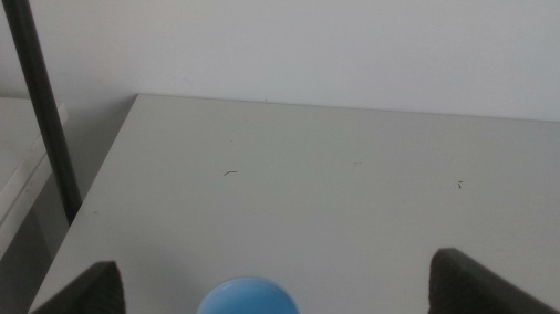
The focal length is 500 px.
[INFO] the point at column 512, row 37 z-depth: 59.8 cm.
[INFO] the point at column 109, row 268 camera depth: 10.7 cm.
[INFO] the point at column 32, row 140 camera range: 57.7 cm.
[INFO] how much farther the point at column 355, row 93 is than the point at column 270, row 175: 9.7 cm.
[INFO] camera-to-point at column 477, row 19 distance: 58.5 cm.
